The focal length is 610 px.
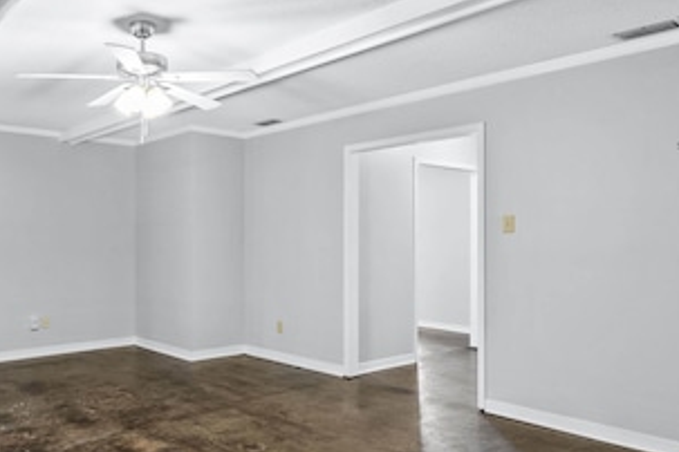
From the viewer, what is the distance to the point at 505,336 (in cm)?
460

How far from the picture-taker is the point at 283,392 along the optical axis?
16.4ft

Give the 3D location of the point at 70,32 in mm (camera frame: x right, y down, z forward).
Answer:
(-1503, -1080, 3224)

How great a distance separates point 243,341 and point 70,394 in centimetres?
225

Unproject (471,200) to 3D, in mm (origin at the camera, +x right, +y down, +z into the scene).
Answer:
(1690, -337, 8779)

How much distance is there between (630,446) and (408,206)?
9.89 ft

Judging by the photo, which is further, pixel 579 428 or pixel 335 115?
pixel 335 115

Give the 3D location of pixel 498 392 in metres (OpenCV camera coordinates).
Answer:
(1.08, 1.20, 4.63)

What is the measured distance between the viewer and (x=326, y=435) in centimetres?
397

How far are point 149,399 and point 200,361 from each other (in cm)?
144

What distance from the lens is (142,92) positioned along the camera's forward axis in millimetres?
3393

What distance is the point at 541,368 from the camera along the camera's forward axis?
4428mm

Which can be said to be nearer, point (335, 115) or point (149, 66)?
point (149, 66)

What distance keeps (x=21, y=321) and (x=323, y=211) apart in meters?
3.30

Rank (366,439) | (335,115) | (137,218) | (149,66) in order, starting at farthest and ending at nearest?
1. (137,218)
2. (335,115)
3. (366,439)
4. (149,66)

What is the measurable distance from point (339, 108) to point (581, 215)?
7.34ft

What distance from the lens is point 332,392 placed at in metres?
5.06

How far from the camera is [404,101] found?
17.0 ft

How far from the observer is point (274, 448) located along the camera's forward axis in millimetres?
3646

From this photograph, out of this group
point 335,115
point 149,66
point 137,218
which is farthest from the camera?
point 137,218

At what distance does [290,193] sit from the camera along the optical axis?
6.13 metres

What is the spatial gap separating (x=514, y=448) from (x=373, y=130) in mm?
2738

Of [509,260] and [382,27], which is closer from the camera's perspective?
[382,27]
